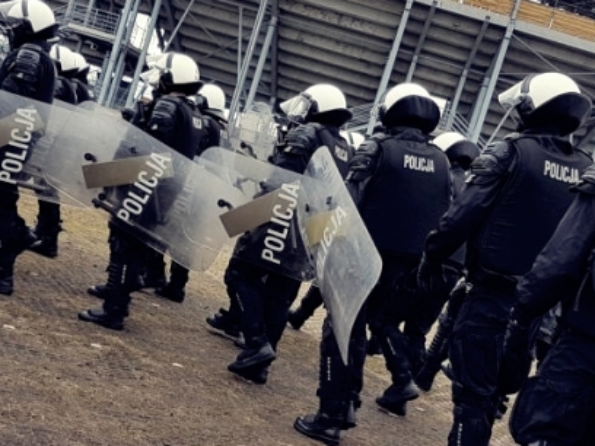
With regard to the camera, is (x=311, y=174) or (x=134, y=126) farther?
(x=134, y=126)

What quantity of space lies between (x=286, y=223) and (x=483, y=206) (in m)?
1.60

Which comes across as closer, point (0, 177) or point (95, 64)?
point (0, 177)

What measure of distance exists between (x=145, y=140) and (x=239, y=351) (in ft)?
5.53

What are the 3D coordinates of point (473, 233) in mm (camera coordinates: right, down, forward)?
(818, 53, 4894)

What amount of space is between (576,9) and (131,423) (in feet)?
91.0

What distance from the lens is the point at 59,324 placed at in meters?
6.45

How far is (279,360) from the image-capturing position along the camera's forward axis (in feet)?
25.8

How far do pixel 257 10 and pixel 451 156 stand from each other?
871 inches

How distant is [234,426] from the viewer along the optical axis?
17.7ft

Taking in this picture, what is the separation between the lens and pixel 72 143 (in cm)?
675

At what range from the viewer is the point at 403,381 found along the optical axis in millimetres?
7386

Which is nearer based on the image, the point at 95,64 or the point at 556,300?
the point at 556,300

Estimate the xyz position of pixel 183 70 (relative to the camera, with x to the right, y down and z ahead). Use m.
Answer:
(-0.79, -1.04, 7.20)

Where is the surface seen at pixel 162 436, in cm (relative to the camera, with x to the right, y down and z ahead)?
(-62, 98, 475)

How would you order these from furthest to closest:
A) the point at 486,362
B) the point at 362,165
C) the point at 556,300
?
1. the point at 362,165
2. the point at 486,362
3. the point at 556,300

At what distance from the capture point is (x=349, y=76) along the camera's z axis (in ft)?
103

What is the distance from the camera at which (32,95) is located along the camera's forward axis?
6700 mm

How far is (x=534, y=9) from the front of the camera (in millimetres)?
26741

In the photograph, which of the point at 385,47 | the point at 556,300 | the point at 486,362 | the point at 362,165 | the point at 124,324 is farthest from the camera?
the point at 385,47

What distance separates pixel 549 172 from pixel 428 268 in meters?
0.72

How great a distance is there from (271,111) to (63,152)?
269 cm

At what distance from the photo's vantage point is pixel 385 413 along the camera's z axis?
7.37m
